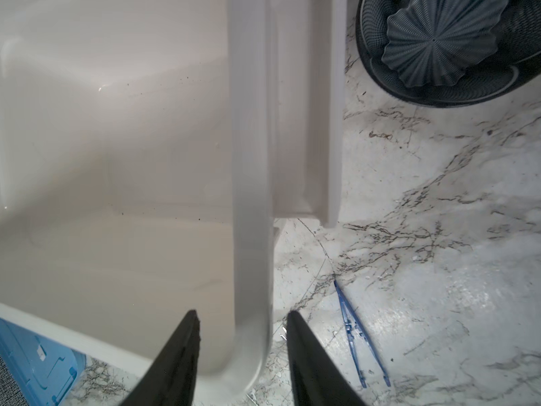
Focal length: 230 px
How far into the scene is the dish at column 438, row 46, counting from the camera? 19.0 cm
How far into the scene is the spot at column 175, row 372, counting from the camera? 6.7 cm
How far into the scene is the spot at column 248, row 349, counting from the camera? 8.9 cm
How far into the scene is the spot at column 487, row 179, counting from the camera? 20.7 cm
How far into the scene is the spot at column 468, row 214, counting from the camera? 21.4 cm
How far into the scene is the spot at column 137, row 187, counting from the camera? 29.8 cm
